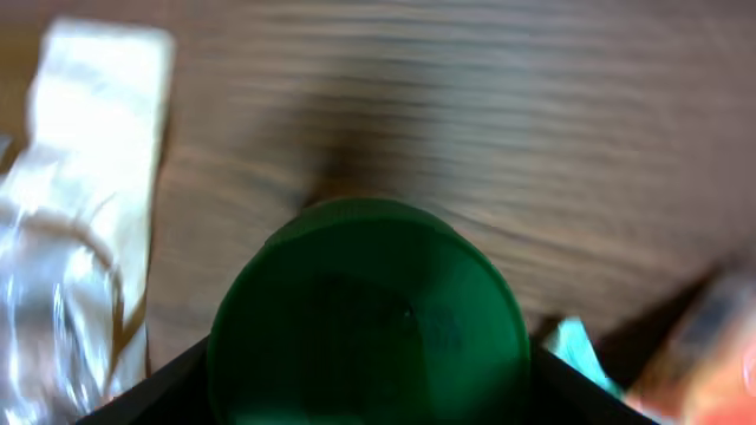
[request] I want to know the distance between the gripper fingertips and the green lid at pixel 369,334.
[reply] About 28 millimetres from the green lid at pixel 369,334.
